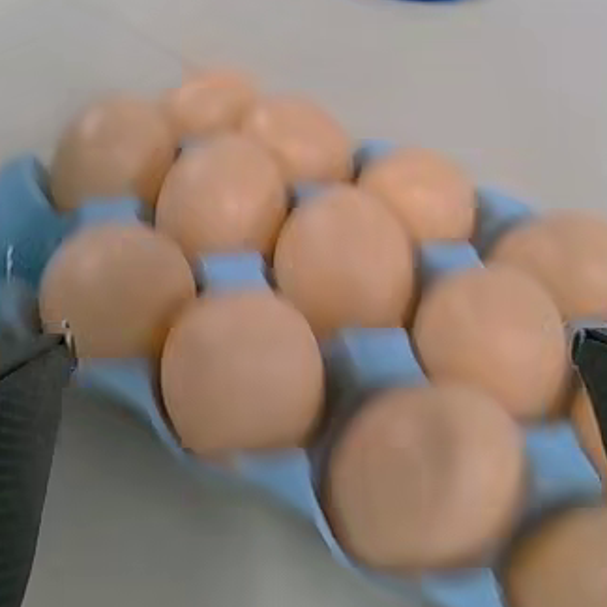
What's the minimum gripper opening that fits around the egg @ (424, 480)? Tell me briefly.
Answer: Close to 45 mm.
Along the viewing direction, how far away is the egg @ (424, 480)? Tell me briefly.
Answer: Roughly 159 mm from the viewpoint.
